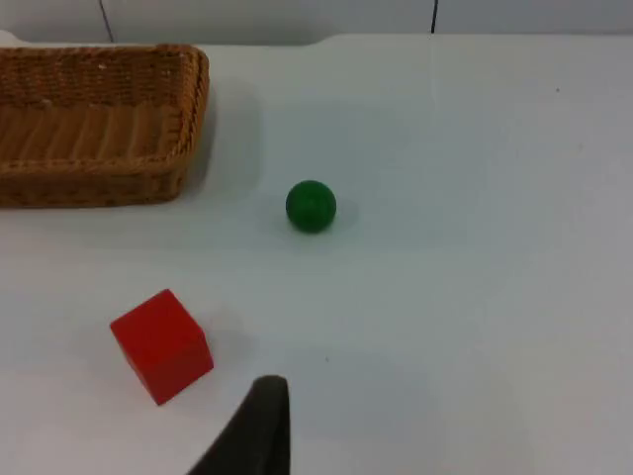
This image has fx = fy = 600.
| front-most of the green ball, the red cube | the red cube |
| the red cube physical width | 2.0 in |
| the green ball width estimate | 1.7 in |
